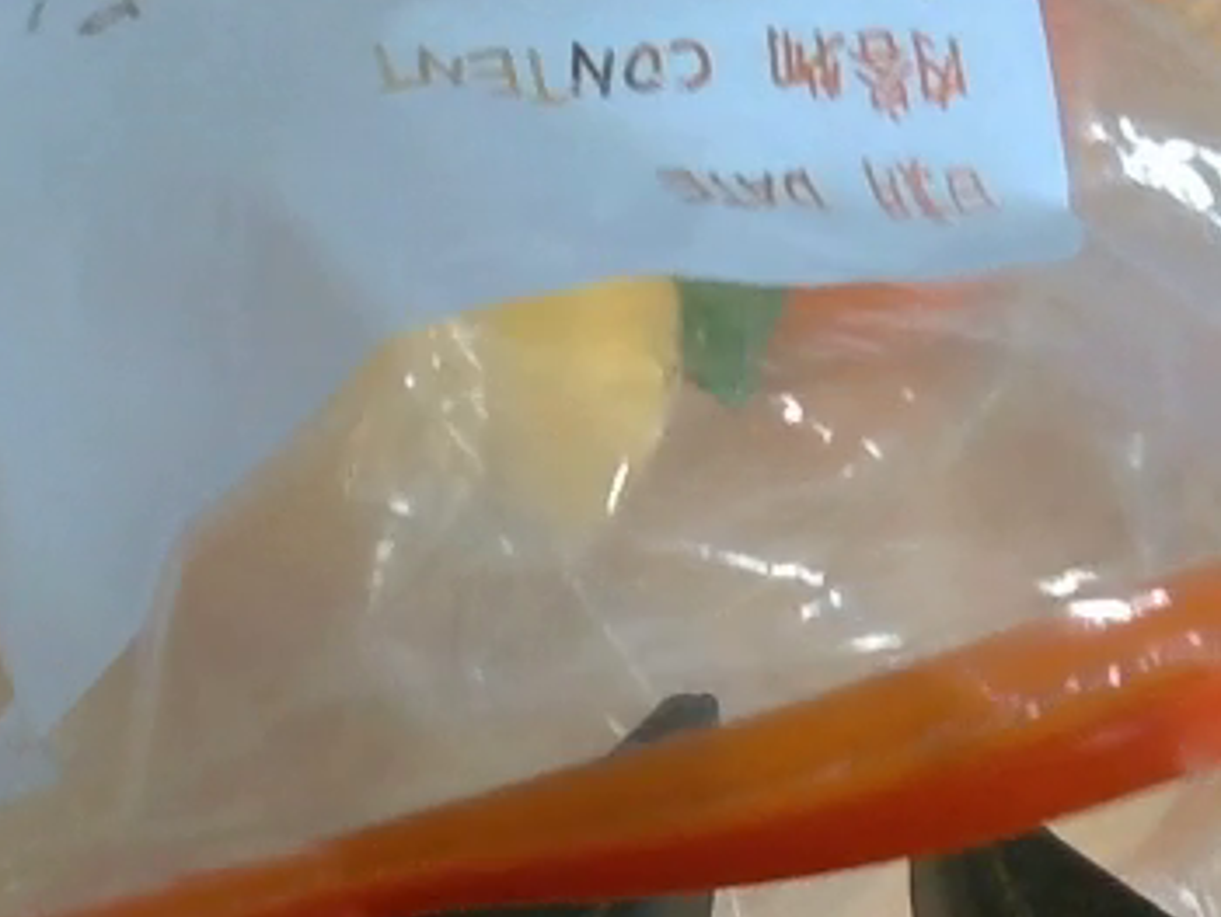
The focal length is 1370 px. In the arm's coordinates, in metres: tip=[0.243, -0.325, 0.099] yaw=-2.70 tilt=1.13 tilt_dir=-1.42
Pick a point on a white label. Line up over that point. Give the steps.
White label: pixel (371, 88)
Going straight down, the gripper lands at: (810, 742)
Offset right in the picture ≈ -0.059 m
Offset up in the picture ≈ 0.040 m
Picture right, in the arm's axes = (cos(yaw), sin(yaw)) = (cos(-2.70), sin(-2.70)) = (-0.904, -0.427)
Picture up, in the arm's axes = (-sin(yaw), cos(yaw)) = (0.427, -0.904)
Move = offset right × picture right + offset up × picture up = -0.059 × (-0.904, -0.427) + 0.040 × (0.427, -0.904) = (0.070, -0.011) m
New position = tip + move = (0.243, -0.325) + (0.070, -0.011) = (0.313, -0.336) m
Length of the move = √(0.070² + (-0.011)²) = 0.071 m
Lined up before moving (within 0.02 m)? 0.071 ≥ 0.02, so no
